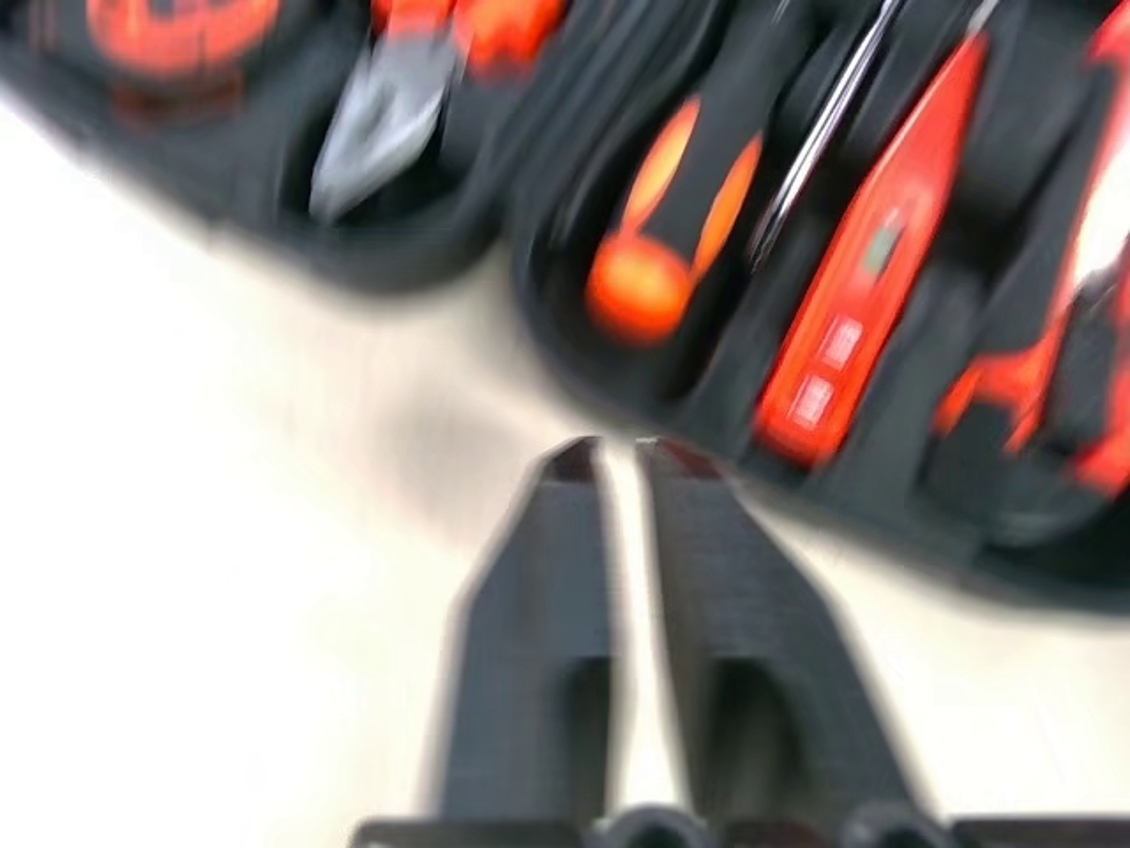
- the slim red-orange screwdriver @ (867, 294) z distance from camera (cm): 13.7
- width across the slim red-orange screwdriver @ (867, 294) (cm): 1.8
